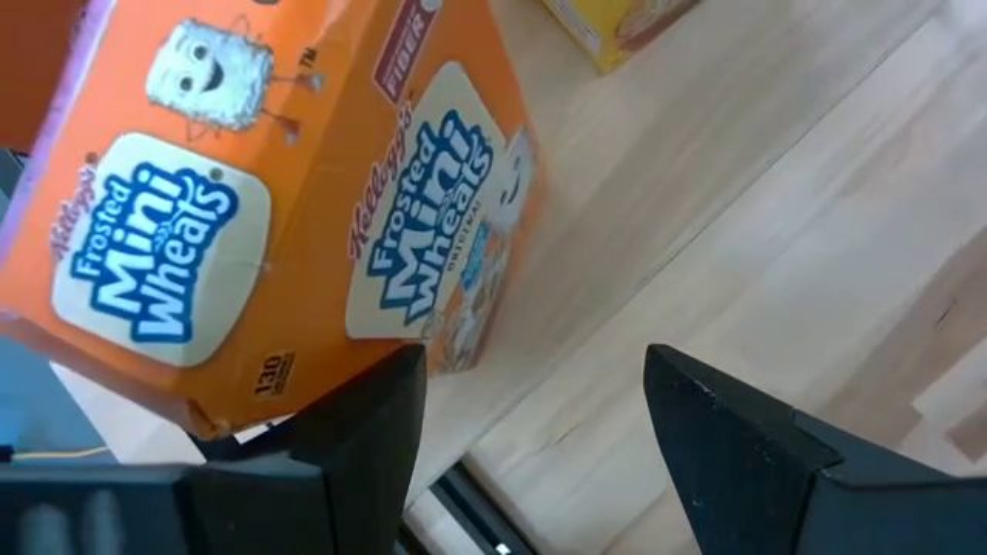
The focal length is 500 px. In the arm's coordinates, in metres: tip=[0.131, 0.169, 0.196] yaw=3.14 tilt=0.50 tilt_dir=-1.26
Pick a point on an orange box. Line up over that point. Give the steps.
Orange box: pixel (275, 202)
Going straight down, the gripper lands at: (557, 359)
Error right in the picture ≈ -0.030 m
Error up in the picture ≈ 0.023 m
Picture right, in the arm's axes = (cos(yaw), sin(yaw)) = (cos(3.14), sin(3.14)) = (-1.000, 0.002)
Picture up, in the arm's axes = (-sin(yaw), cos(yaw)) = (-0.002, -1.000)
Move = error right * picture right + error up * picture up = -0.030 * (-1.000, 0.002) + 0.023 * (-0.002, -1.000) = (0.030, -0.023) m
Target = tip + move = (0.131, 0.169) + (0.030, -0.023) = (0.161, 0.146) m
Distance to move = sqrt(0.030^2 + (-0.023)^2) = 0.038 m
Lined up before moving (within 0.02 m)? 0.038 >= 0.02, so no
